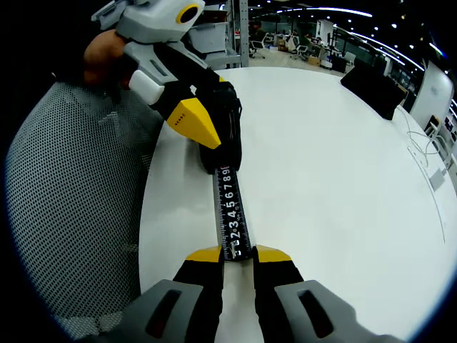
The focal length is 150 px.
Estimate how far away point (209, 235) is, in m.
0.136
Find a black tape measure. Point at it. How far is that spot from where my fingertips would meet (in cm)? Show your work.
Where the fingertips would meet: pixel (238, 245), depth ≈ 12.5 cm
Black tape measure: pixel (232, 219), depth ≈ 13.1 cm
Forward = object depth - fingertip depth = 13.1 - 12.5 = 0.6 cm
Right of the fingertips ≈ -0.5 cm
Down from the fingertips ≈ -2.3 cm
Total distance = √(forward² + right² + down²) = √(0.6² + (-0.5)² + (-2.3)²) = 2.4 cm
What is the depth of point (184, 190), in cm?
16.5
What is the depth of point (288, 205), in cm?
14.8
